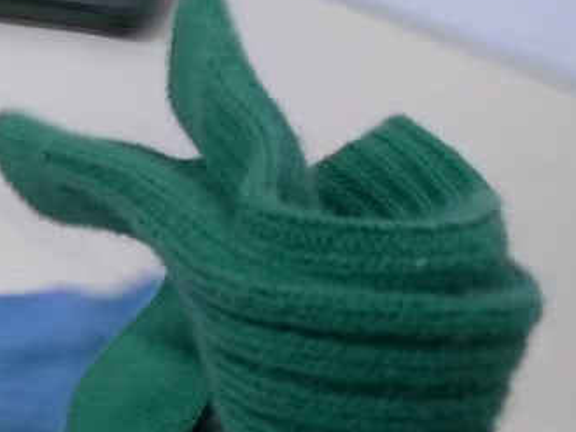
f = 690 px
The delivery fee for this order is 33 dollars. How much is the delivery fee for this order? The delivery fee is 33 dollars.
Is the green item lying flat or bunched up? The green item is bunched up.
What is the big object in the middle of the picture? Ribbed knit socks
Compute the depth of the green socks @ column 340, row 333 in camera coordinates. (Unit: cm) Roughly is fine. I'd estimate 5 centimetres.
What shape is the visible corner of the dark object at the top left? Its visible corner is rounded.
Is the spot at pixel column 123, row 30 nearer than 90 centimetres to the camera or not? Yes.
camera to the spot at pixel column 247, row 147 distance pls
(Unit: cm) Roughly is fine. Estimated at 7 centimetres.
